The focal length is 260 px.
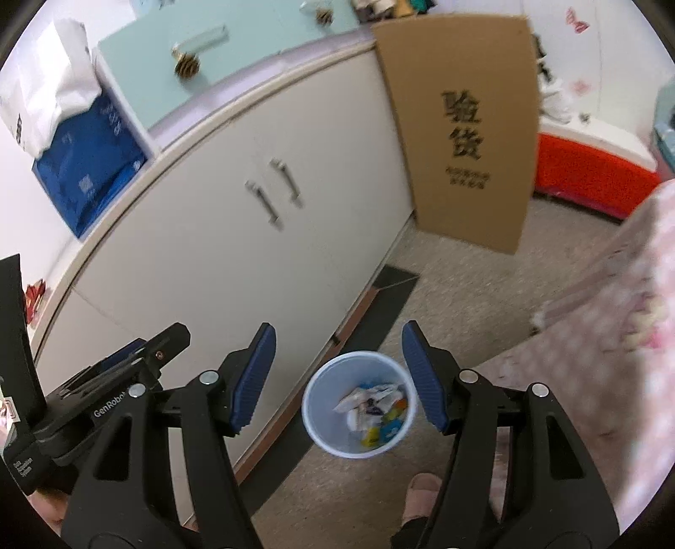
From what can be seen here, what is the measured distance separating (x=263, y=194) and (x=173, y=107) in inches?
10.25

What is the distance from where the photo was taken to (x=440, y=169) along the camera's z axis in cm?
78.1

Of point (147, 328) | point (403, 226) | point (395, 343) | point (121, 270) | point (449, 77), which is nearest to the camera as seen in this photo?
point (121, 270)

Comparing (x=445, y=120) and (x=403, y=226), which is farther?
(x=403, y=226)

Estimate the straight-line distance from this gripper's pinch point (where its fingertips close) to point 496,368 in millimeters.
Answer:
275

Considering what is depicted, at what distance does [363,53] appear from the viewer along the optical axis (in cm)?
55.1

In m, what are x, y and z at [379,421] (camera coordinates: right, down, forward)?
(0.114, 0.451, 0.619)

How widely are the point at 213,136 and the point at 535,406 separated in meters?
0.474

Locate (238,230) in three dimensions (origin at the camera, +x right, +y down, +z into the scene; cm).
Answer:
(-18.6, -5.4, 45.3)

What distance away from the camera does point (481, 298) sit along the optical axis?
31.17 inches

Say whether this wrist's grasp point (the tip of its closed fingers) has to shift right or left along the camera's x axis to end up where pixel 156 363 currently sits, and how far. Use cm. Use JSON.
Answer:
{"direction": "left", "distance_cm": 11.4}

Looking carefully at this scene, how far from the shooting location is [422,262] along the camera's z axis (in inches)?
38.22

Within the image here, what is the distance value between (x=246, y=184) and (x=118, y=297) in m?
0.299

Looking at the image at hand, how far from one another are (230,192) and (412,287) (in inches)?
28.07

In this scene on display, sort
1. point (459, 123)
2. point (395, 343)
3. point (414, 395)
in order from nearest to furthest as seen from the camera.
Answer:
point (414, 395), point (459, 123), point (395, 343)

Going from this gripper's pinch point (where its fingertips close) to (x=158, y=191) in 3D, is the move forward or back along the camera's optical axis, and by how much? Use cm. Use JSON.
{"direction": "forward", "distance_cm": 18.4}

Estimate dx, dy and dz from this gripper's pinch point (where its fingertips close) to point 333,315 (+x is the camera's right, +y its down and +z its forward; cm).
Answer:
(-1.7, 13.7, 66.9)

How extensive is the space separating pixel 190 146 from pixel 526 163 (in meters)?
0.813

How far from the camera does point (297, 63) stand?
0.527 metres

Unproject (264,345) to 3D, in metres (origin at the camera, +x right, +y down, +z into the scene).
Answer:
(-0.031, 0.035, 0.100)

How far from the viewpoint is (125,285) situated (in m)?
0.302

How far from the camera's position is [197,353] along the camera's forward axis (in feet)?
1.443

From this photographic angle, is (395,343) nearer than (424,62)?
No

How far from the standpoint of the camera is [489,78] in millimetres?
449

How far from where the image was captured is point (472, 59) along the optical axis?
432 mm

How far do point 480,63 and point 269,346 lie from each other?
71.7 cm

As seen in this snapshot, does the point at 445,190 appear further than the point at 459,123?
Yes
